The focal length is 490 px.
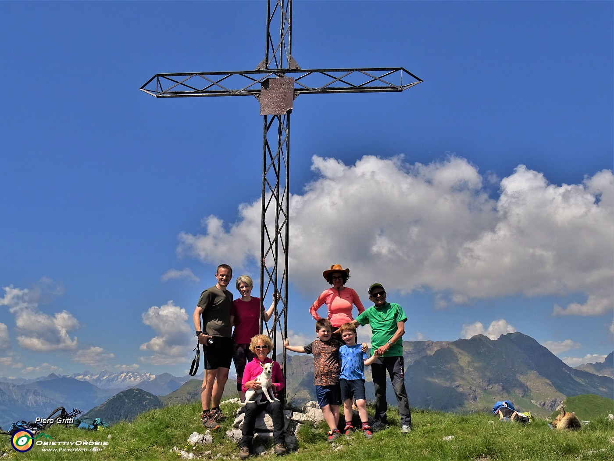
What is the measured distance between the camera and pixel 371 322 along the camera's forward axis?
9.66 m

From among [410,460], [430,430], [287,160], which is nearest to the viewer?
[410,460]

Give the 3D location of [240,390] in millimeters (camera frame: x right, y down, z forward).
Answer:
(-1355, 3290, 10133)

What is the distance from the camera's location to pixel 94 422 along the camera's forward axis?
1104cm

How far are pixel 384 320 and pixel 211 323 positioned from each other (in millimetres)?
3348

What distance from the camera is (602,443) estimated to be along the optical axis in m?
8.05

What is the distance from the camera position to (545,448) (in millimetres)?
7723

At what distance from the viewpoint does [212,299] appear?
968 cm

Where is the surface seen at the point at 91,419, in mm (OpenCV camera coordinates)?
(-4909, 4309, 11242)

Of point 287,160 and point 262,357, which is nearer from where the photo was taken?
point 262,357

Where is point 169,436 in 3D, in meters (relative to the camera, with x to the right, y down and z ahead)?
(-2.65, 3.98, 9.53)

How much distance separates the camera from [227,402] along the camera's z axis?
1096 cm

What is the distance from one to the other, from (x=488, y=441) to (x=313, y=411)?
371 centimetres

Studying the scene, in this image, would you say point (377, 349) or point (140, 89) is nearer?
point (377, 349)

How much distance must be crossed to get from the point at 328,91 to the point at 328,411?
23.0 feet

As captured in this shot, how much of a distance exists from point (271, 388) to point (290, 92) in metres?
6.59

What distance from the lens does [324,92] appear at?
11.5 m

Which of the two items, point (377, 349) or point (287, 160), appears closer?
point (377, 349)

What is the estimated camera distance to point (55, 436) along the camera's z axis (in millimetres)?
10203

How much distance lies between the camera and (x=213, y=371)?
9.62 meters

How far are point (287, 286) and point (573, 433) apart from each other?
6025 millimetres

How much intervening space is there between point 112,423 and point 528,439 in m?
8.88

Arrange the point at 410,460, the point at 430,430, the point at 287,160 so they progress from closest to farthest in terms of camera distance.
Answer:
the point at 410,460, the point at 430,430, the point at 287,160
